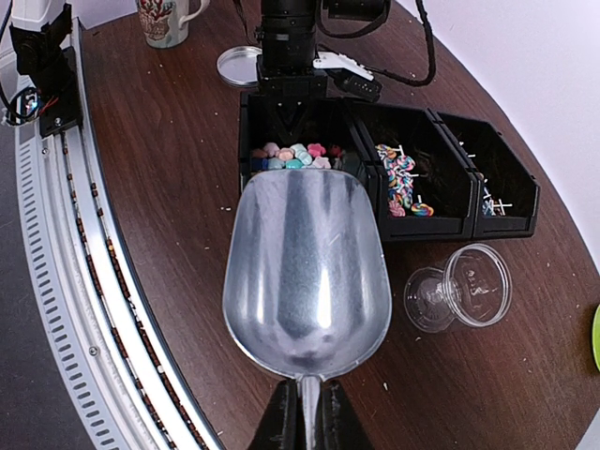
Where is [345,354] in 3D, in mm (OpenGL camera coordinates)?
(13, -43, -98)

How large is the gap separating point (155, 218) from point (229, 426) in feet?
0.783

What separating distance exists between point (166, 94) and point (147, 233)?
210 mm

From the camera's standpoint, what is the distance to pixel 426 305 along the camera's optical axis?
35.8 cm

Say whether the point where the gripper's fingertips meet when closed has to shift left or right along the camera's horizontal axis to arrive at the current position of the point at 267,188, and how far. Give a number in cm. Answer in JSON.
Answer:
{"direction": "left", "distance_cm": 1.8}

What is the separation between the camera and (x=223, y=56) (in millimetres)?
432

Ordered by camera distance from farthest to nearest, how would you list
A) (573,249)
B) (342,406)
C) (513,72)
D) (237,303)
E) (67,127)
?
(513,72) > (573,249) > (67,127) > (237,303) > (342,406)

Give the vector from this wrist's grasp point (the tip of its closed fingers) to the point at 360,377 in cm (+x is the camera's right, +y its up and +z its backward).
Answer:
(5.9, -11.3, -22.2)

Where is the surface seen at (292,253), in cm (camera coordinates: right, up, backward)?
(-0.5, -1.2, -12.5)

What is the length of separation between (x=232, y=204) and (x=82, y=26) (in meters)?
0.510

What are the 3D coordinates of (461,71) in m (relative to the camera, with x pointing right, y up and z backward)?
(0.333, 0.321, -0.566)

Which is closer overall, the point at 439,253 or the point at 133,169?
the point at 133,169

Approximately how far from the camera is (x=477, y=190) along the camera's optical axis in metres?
0.303

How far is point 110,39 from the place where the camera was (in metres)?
0.426

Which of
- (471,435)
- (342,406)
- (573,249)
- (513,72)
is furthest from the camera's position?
(513,72)

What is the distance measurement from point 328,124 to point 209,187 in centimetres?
16.1

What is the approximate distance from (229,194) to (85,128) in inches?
9.36

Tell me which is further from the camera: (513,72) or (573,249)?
(513,72)

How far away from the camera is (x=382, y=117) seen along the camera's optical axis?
0.376m

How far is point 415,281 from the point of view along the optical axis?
368mm

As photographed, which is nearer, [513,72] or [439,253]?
[439,253]

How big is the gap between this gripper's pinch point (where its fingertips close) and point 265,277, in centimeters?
4.5

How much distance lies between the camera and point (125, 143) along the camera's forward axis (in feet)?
1.183

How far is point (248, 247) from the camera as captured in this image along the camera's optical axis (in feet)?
0.397

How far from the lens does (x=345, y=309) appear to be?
111mm

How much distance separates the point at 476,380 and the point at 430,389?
0.073 metres

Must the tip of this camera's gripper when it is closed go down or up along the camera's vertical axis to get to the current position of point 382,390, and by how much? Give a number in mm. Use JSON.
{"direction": "down", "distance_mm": 131}
